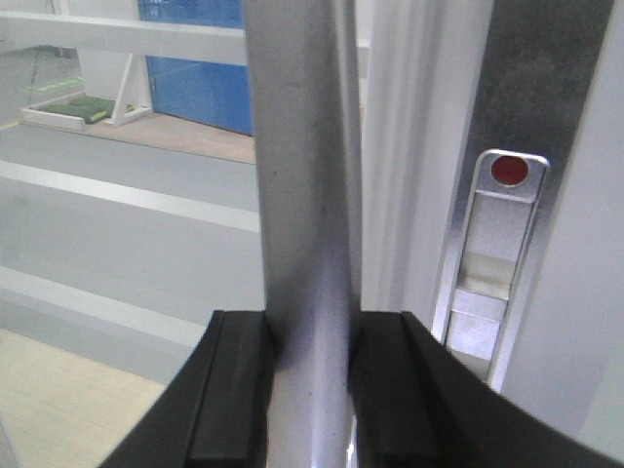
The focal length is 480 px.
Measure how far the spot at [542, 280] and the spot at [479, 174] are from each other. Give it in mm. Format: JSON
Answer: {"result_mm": 51}
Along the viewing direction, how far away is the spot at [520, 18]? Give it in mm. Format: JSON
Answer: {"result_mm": 166}
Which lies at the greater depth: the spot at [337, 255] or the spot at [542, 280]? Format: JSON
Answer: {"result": "spot at [542, 280]"}
